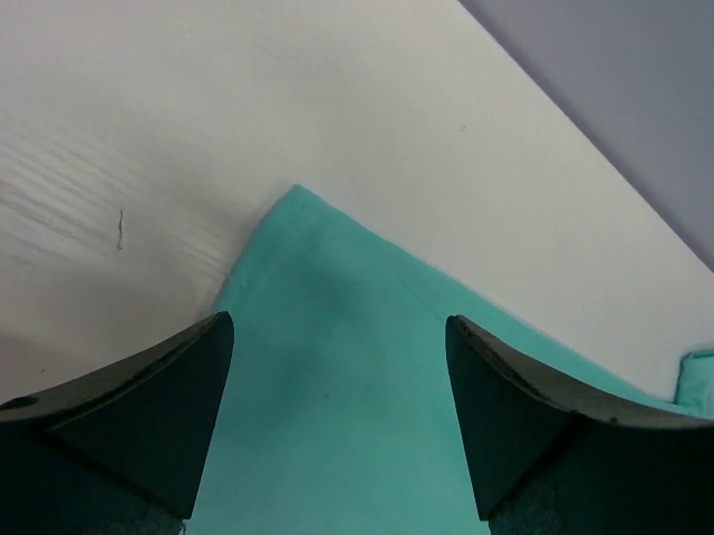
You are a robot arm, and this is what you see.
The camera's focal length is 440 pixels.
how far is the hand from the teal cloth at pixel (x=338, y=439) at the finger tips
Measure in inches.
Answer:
4.1 in
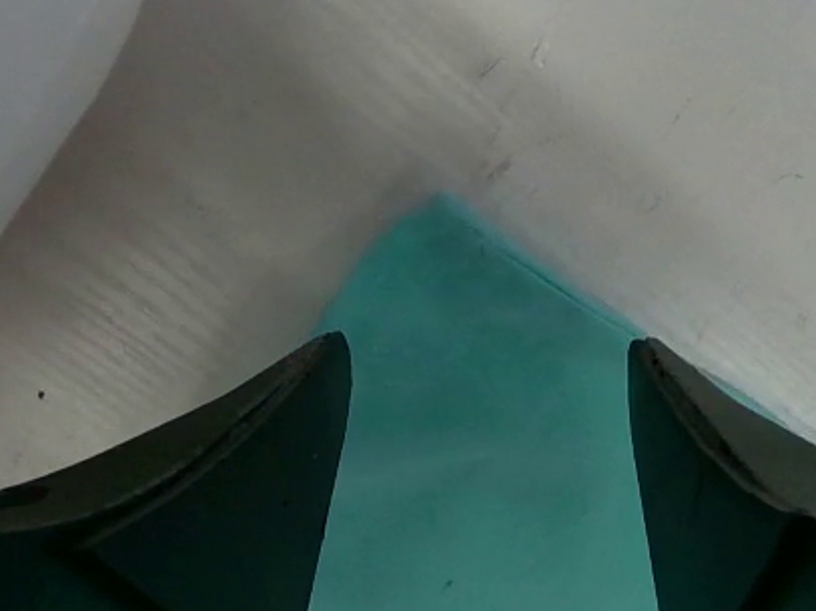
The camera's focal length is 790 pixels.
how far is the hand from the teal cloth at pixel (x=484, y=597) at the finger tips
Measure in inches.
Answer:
3.5 in
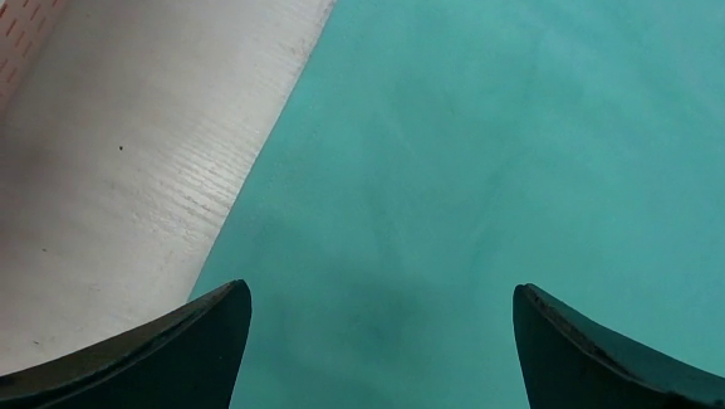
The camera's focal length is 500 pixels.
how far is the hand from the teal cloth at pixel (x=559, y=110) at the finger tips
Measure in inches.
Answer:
6.4 in
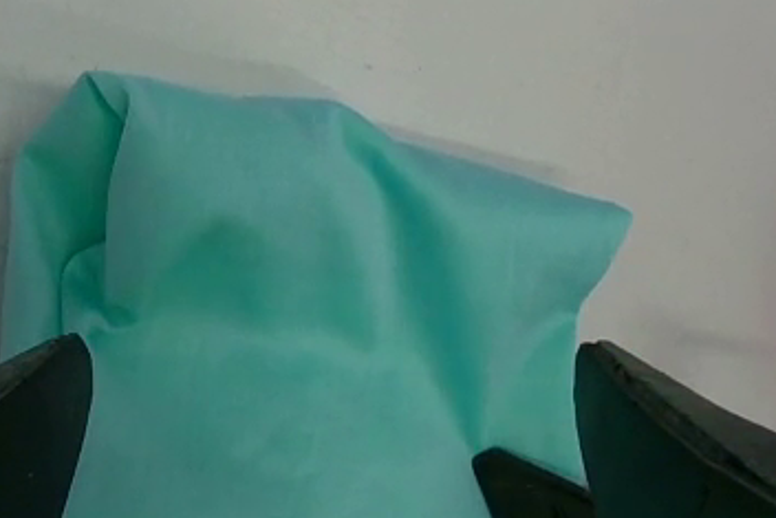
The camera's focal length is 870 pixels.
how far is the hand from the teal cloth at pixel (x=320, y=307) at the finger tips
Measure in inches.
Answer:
5.3 in
